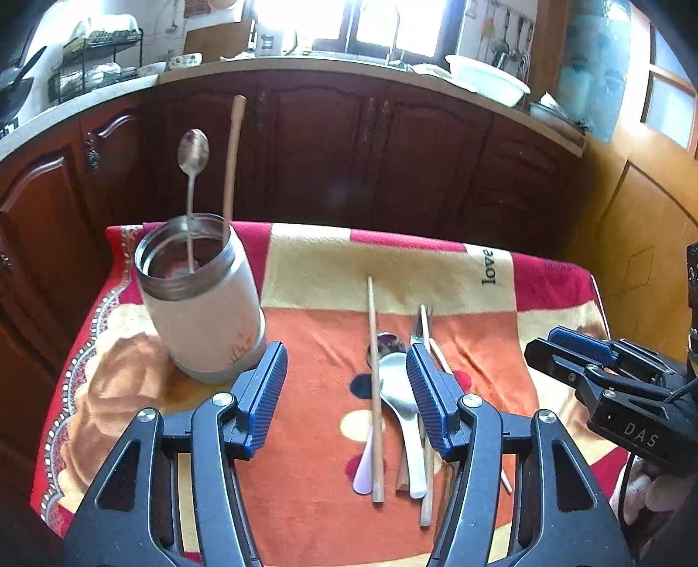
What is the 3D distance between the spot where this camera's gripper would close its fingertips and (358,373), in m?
0.139

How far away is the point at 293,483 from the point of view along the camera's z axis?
0.571 feet

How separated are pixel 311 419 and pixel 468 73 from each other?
1.160 m

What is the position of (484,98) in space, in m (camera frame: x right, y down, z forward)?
(0.473, -0.640, 0.662)

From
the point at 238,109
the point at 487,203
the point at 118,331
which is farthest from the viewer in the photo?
the point at 487,203

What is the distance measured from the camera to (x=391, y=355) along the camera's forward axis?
263mm

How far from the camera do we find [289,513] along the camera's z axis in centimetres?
15.4

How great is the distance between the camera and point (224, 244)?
7.24 inches

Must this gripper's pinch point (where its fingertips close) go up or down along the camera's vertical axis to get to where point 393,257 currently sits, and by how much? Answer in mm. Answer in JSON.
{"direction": "up", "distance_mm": 70}

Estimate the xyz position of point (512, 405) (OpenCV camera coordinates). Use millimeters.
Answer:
(190, 136, 241)

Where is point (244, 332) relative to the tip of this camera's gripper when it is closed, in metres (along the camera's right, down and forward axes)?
(-0.084, 0.004, 0.080)

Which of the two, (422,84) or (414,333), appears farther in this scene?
(422,84)

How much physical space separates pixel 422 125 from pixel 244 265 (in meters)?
0.855

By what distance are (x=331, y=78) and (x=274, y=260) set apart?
0.723 m

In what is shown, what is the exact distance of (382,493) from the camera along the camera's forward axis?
17.3cm

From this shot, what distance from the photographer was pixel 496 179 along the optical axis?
888 mm

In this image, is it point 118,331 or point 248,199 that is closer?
point 118,331

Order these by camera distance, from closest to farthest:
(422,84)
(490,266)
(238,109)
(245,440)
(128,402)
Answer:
(245,440), (238,109), (128,402), (490,266), (422,84)

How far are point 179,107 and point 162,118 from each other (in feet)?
0.296

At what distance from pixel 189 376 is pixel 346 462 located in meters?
0.168

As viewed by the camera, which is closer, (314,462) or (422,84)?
(314,462)

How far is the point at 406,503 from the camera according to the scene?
16.9 centimetres

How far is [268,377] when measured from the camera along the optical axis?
91mm

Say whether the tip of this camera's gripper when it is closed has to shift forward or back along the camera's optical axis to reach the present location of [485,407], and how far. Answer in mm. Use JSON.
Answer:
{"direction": "back", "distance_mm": 56}

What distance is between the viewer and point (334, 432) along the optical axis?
0.698ft

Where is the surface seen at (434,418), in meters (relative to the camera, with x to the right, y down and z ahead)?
(0.030, 0.044, 0.078)

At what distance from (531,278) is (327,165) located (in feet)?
2.561
